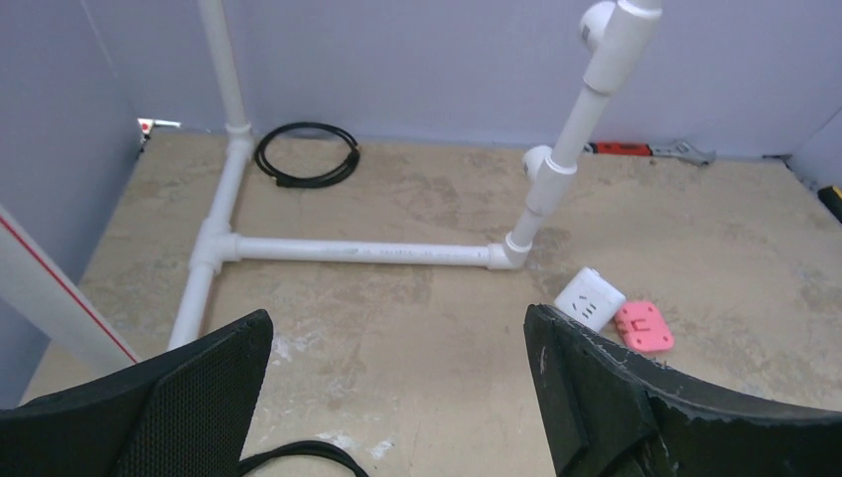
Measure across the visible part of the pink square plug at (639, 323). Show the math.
Real size: about 6.3 cm
Endpoints: (628, 302), (654, 351)
Apparent size = sqrt((654 - 628)^2 + (351 - 302)^2) = 55 px
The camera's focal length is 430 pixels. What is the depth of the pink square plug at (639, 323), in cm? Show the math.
Distance from the camera = focal length * real size / apparent size = 430 * 6.3 / 55 = 49.3 cm
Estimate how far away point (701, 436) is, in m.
0.063
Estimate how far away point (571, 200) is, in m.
0.653
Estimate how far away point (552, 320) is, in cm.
13.0
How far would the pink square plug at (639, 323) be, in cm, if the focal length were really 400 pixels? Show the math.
Distance from the camera = focal length * real size / apparent size = 400 * 6.3 / 55 = 45.8 cm
